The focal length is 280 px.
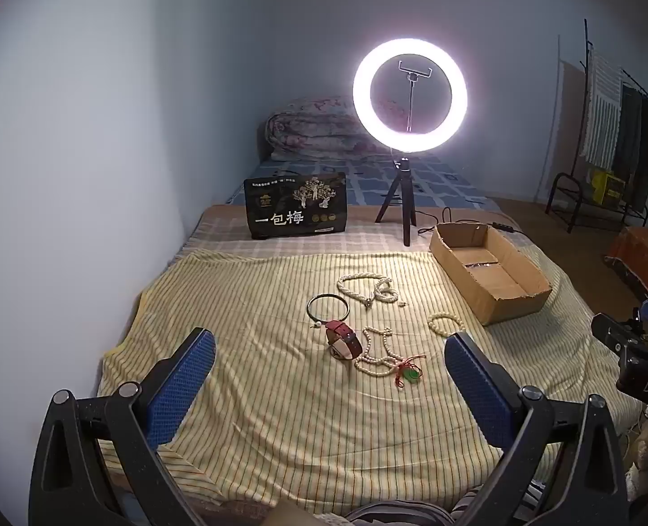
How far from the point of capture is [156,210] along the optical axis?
0.501 metres

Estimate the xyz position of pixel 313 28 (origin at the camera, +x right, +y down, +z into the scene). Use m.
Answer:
(-0.069, -1.437, 1.248)

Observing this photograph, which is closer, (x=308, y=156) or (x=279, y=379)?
(x=279, y=379)

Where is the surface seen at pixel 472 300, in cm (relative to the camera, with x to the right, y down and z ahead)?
(25.9, 6.8, 43.3)

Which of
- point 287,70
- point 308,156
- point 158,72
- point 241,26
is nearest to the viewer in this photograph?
point 158,72

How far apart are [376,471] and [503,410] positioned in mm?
264

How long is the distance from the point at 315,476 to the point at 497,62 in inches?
90.26

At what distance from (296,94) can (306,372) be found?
1.702m

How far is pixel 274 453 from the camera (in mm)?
258

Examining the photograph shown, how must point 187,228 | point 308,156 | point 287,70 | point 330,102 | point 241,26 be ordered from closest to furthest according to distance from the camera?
1. point 187,228
2. point 241,26
3. point 330,102
4. point 308,156
5. point 287,70

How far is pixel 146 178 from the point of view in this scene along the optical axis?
45.4 centimetres

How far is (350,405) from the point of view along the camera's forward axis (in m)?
0.317

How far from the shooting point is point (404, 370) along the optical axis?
35.4cm

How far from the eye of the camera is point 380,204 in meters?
0.866

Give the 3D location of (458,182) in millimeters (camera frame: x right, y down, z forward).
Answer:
(619, -368, 1133)

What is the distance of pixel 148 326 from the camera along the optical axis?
0.396m

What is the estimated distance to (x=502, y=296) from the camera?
457mm

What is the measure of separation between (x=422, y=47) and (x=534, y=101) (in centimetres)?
187.6

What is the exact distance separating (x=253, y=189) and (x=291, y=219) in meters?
0.114

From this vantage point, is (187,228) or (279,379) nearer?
(279,379)

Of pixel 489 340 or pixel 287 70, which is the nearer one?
pixel 489 340

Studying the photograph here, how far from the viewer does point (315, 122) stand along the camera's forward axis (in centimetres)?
119.8

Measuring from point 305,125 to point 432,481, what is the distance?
1346 millimetres
